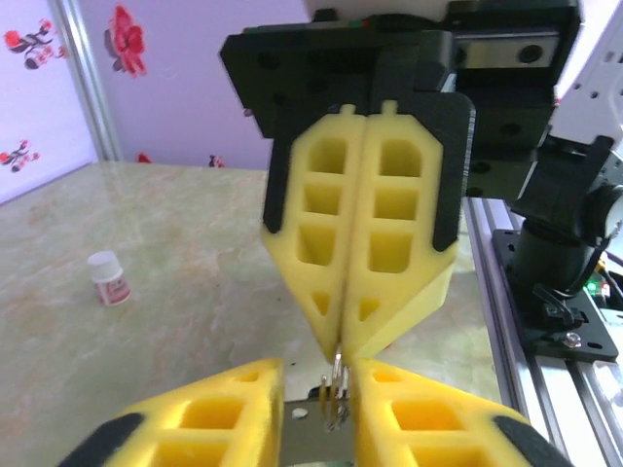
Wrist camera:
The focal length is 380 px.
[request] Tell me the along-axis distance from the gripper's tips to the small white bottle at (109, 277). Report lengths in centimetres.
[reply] 23.0
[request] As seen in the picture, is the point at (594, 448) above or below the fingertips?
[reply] below
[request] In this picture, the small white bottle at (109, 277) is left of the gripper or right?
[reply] left
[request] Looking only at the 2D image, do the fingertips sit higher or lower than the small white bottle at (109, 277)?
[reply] lower
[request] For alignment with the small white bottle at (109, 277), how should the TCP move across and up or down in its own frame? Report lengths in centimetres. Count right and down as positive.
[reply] -20.3, 14.6
